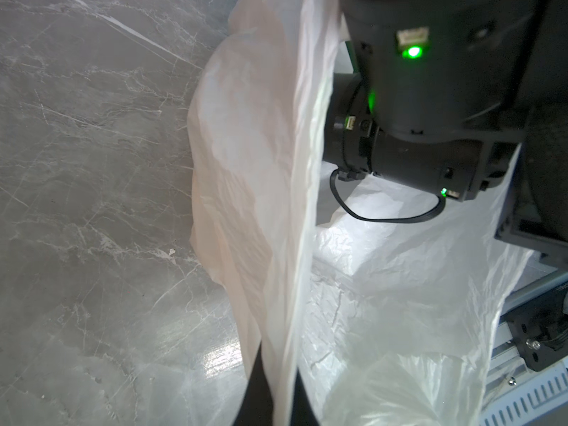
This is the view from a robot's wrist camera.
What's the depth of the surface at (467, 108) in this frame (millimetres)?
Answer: 80 millimetres
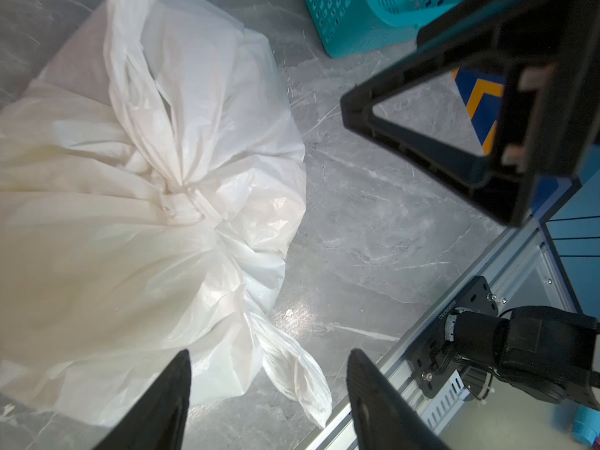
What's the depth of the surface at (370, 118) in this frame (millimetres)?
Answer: 122 millimetres
